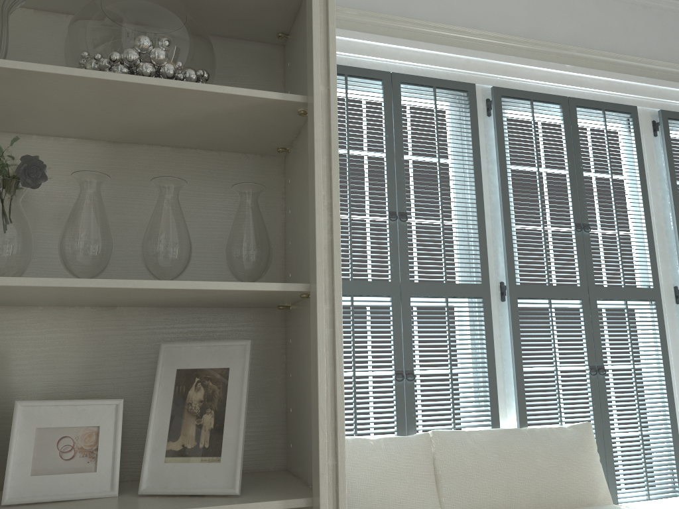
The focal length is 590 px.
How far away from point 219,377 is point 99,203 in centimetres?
45

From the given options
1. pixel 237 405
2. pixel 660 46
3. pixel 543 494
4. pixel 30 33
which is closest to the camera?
pixel 237 405

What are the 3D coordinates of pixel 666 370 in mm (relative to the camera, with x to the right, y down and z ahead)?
(1562, 556, 2812)

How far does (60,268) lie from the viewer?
4.46ft

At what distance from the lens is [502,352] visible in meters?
2.63

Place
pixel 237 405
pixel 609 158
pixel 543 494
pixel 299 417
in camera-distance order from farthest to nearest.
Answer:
1. pixel 609 158
2. pixel 543 494
3. pixel 299 417
4. pixel 237 405

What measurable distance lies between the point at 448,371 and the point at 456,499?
0.55 meters

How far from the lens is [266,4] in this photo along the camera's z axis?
145cm

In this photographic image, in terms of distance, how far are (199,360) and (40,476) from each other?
14.3 inches

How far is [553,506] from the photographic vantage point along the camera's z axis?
7.65 feet

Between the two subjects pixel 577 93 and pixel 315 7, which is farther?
pixel 577 93

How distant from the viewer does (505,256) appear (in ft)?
8.76

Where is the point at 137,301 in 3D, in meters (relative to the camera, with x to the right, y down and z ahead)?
(-0.44, 0.10, 1.29)

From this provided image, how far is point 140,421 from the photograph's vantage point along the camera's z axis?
1351 millimetres

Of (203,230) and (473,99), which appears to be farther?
(473,99)

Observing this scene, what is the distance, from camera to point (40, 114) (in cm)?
129

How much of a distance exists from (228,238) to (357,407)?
1228mm

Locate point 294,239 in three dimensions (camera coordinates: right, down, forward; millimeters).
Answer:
(-109, -36, 1432)

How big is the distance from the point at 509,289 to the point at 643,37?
173cm

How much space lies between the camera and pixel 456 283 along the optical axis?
2.56 meters

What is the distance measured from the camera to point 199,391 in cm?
123

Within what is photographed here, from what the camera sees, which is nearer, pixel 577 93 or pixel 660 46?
pixel 577 93

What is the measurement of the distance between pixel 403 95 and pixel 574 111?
0.90m
